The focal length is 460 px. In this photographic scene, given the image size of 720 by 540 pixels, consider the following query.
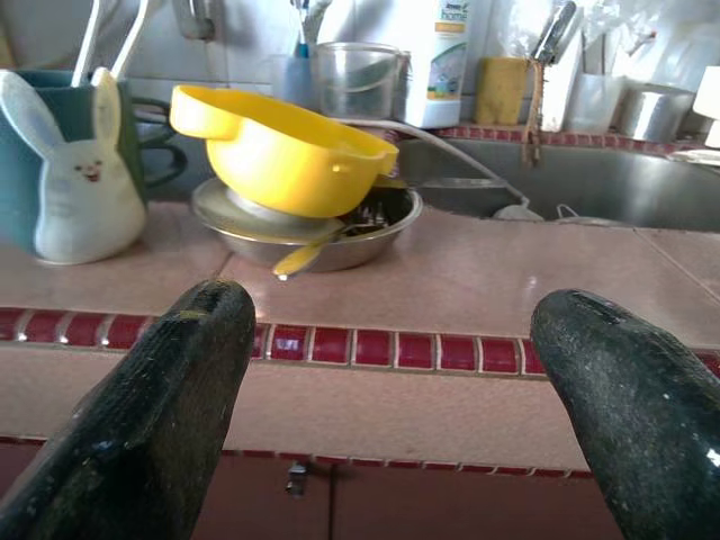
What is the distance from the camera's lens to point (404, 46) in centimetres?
59.6

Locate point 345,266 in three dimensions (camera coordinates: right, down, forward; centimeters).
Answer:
(-1.0, -0.1, 25.7)

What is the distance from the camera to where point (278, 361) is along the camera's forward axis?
205 millimetres

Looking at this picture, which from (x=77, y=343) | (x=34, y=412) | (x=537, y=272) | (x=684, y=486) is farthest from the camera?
(x=537, y=272)

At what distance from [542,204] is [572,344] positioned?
62.9cm

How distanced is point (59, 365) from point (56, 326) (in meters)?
0.02

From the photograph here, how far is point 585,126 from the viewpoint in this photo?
640 mm

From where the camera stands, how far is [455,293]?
0.813 feet

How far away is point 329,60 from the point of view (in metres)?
0.56

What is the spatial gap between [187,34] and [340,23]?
208 millimetres

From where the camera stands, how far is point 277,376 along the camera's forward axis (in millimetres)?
208

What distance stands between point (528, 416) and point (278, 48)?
0.62m

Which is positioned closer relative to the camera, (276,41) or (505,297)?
(505,297)

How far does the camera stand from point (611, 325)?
0.08 metres

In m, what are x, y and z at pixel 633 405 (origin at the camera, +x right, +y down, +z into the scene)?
(0.041, 0.021, 0.068)

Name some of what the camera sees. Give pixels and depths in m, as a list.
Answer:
- yellow-handled utensil [302,253]: 0.189 m
- white rabbit-shaped holder [74,180]: 0.231 m
- shallow steel dish [358,252]: 0.247 m

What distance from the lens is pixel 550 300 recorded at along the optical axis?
9.5cm

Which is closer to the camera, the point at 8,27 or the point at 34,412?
the point at 34,412
